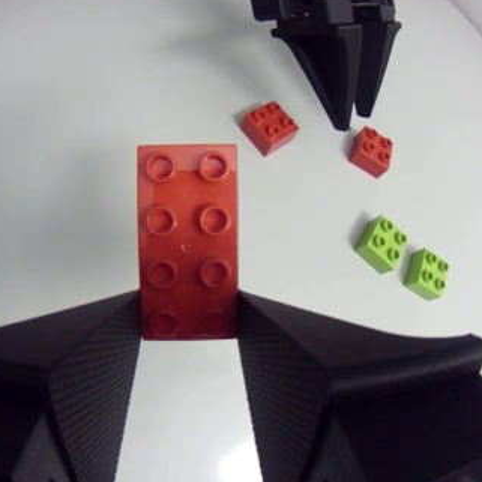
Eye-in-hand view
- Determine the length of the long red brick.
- about 0.064 m
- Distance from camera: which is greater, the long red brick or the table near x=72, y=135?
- the table
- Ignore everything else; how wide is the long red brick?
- about 0.032 m
